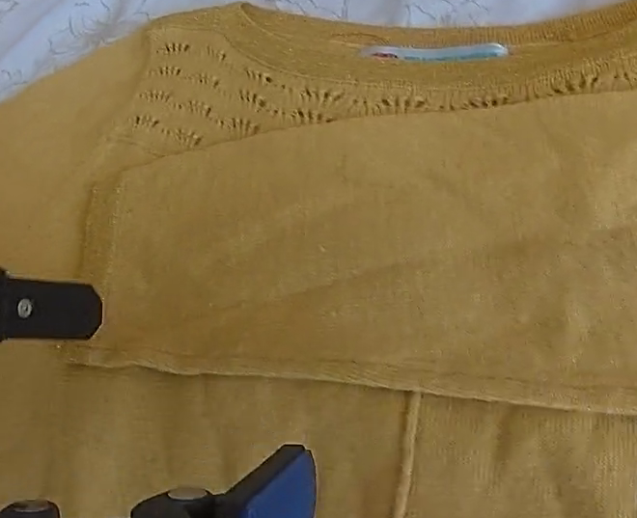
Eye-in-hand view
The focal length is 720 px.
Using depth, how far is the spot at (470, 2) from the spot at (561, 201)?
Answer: approximately 10.1 centimetres
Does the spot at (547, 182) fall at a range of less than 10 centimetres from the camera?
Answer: no
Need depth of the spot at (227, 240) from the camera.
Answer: approximately 23.4 centimetres
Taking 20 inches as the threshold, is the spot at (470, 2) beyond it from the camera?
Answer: no
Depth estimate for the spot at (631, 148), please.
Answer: approximately 19.5 centimetres
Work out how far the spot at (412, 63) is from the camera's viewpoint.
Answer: approximately 24.4 centimetres
